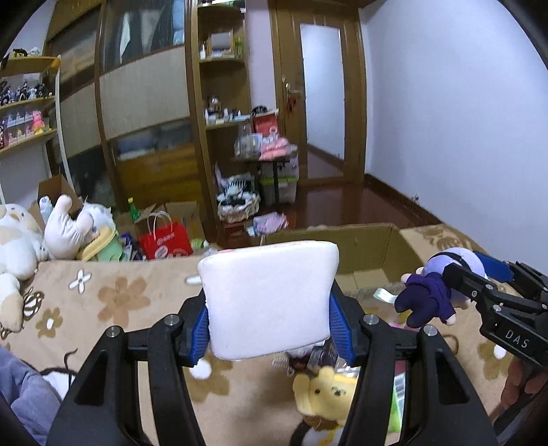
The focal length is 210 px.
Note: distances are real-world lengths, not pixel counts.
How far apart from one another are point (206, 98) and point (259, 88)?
56.3cm

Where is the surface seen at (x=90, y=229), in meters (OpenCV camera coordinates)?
(-0.714, 0.019, 0.612)

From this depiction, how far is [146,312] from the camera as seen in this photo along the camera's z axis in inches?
13.28

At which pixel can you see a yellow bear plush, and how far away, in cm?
(325, 391), 17.9 cm

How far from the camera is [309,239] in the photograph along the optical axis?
1.187 feet

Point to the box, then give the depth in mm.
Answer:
(363,244), 365 mm

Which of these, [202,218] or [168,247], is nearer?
[168,247]

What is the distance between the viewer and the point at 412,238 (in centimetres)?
46.6

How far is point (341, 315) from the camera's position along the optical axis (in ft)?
0.27

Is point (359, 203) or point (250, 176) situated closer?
point (250, 176)

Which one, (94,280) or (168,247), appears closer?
(94,280)

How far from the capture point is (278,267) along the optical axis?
3.65 inches

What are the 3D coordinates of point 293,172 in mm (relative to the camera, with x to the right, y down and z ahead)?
(168, -393, 1571)

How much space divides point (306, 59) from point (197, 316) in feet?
6.95

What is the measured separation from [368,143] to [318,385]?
7.527 feet

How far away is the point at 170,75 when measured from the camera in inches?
36.16

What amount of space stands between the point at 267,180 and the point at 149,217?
0.91m

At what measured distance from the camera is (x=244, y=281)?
9.0 centimetres

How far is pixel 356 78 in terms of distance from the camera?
1582 mm

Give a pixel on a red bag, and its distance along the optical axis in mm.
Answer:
(166,239), 899 mm
